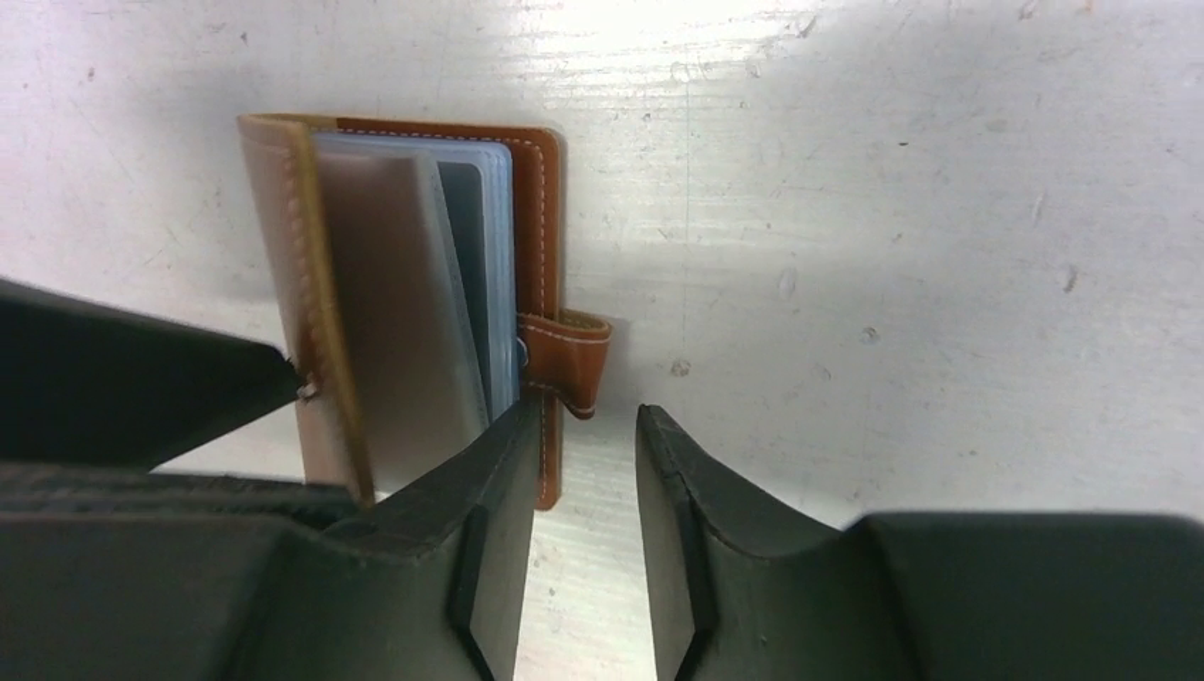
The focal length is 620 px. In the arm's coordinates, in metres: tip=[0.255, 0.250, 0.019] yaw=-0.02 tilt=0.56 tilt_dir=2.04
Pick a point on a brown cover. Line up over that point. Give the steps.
Brown cover: pixel (565, 336)
Spot straight below the gripper: (591, 404)
Gap right in the image ≈ -0.005 m
Gap up in the image ≈ 0.019 m
Image right, in the arm's axes = (cos(yaw), sin(yaw)) = (cos(-0.02), sin(-0.02)) = (1.000, -0.020)
Image up, in the arm's axes = (-sin(yaw), cos(yaw)) = (0.020, 1.000)
Move = gap right * image right + gap up * image up = -0.005 * (1.000, -0.020) + 0.019 * (0.020, 1.000) = (-0.005, 0.019) m
New position = tip + move = (0.255, 0.250) + (-0.005, 0.019) = (0.250, 0.269) m
Length of the move = sqrt((-0.005)^2 + 0.019^2) = 0.01965 m
Lined up before the move (within 0.02 m)? 0.01965 < 0.02, so yes
